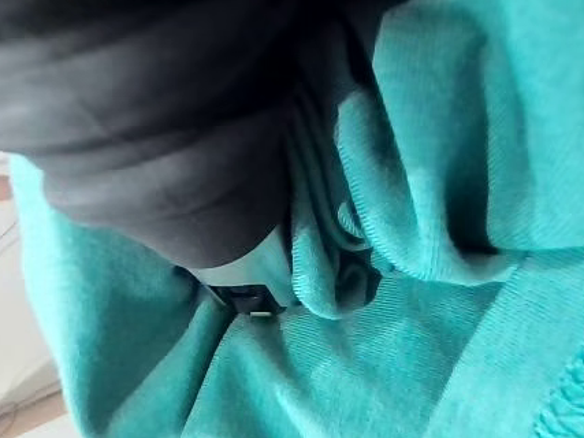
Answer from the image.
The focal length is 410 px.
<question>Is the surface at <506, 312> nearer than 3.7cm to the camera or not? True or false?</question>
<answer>False</answer>
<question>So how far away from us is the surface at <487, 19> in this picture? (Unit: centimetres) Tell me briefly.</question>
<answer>From where the picture was taken, the surface at <487, 19> is about 6.1cm away.</answer>
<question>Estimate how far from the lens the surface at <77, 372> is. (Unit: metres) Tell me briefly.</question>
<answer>The camera is separated from the surface at <77, 372> by 0.087m.</answer>
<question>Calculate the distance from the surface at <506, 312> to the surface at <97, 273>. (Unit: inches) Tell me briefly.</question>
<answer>Straight-line distance, the surface at <506, 312> to the surface at <97, 273>: 2.9in.</answer>
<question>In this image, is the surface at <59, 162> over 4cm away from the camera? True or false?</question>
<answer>True</answer>
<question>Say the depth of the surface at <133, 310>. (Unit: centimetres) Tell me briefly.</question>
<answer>The camera sees the surface at <133, 310> at a depth of 8.6cm.</answer>
